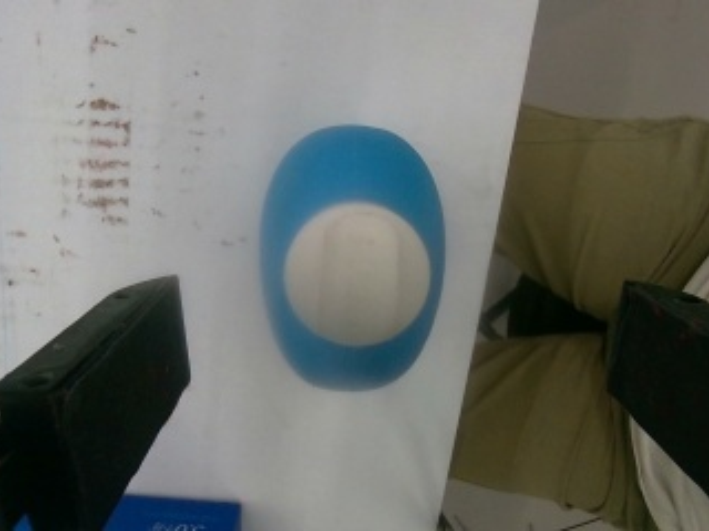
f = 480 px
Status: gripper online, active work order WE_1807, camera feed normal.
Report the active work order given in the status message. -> WE_1807
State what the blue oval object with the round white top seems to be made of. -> Smooth plastic
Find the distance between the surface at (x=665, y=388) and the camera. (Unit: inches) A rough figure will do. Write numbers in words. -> Three inches.
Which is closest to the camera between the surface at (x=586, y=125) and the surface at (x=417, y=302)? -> The surface at (x=417, y=302).
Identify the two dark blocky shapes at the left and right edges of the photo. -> They appear to be the fingers of the gripper that the camera is mounted on.
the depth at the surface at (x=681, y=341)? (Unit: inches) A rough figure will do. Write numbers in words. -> Three inches.
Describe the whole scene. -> A blue oval object with a round white top sits on a white surface marked with reddish-brown smudges, between two black gripper fingers. Part of a bright blue item with light printing shows at the bottom left. On the right, past the edge of the surface, a person's legs in olive-tan trousers are visible.
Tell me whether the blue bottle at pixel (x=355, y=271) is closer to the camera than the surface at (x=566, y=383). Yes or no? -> Yes.
